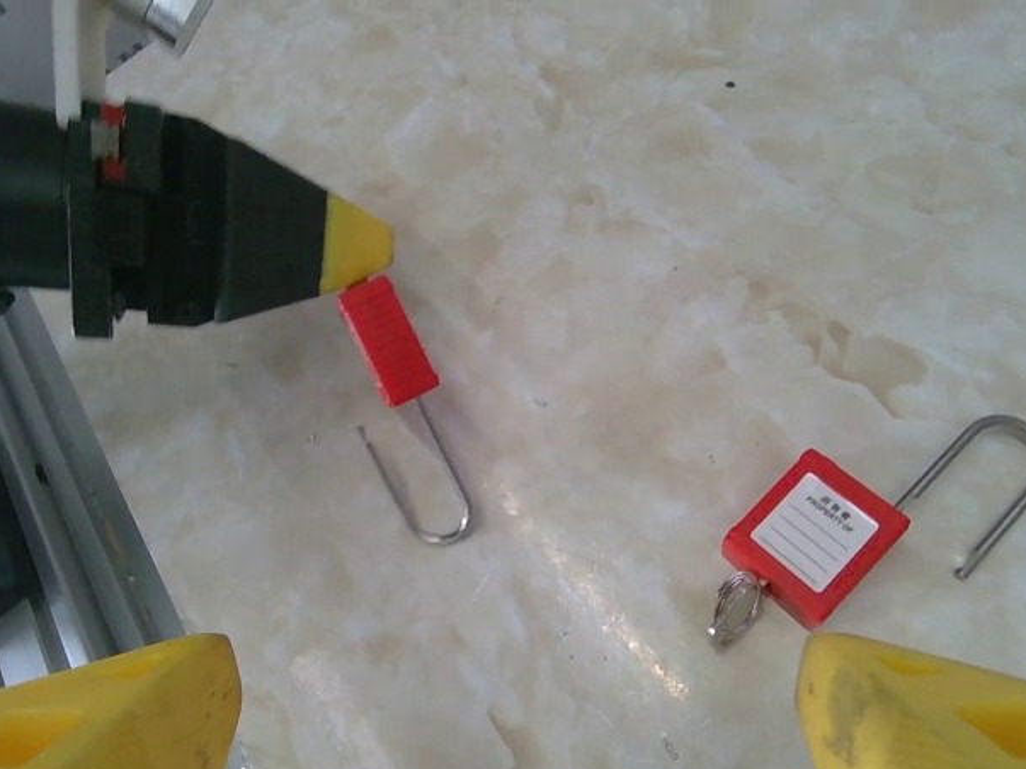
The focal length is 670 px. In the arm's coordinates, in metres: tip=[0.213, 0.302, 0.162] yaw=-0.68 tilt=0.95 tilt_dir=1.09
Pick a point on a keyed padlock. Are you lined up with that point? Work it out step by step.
Keyed padlock: at (815, 546)
Going straight down, the gripper lands at: (633, 721)
Error right in the image ≈ 0.064 m
Error up in the image ≈ 0.049 m
Image right, in the arm's axes = (cos(yaw), sin(yaw)) = (cos(-0.68), sin(-0.68)) = (0.778, -0.629)
Image up, in the arm's axes = (-sin(yaw), cos(yaw)) = (0.629, 0.778)
Move = error right × image right + error up × image up = 0.064 × (0.778, -0.629) + 0.049 × (0.629, 0.778) = (0.081, -0.002) m
New position = tip + move = (0.213, 0.302) + (0.081, -0.002) = (0.294, 0.300) m
Distance to move = √(0.081² + (-0.002)²) = 0.081 m
Lined up (within 0.02 m)? 0.081 ≥ 0.02, so no
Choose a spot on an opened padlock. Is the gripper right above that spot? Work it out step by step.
Opened padlock: at (390, 341)
Going straight down, the gripper lands at: (633, 721)
Error right in the image ≈ -0.070 m
Error up in the image ≈ 0.123 m
Image right, in the arm's axes = (cos(yaw), sin(yaw)) = (cos(-0.68), sin(-0.68)) = (0.778, -0.629)
Image up, in the arm's axes = (-sin(yaw), cos(yaw)) = (0.629, 0.778)
Move = error right × image right + error up × image up = -0.070 × (0.778, -0.629) + 0.123 × (0.629, 0.778) = (0.023, 0.140) m
New position = tip + move = (0.213, 0.302) + (0.023, 0.140) = (0.236, 0.442) m
Distance to move = √(0.023² + 0.140²) = 0.142 m
Lined up (within 0.02 m)? 0.142 ≥ 0.02, so no
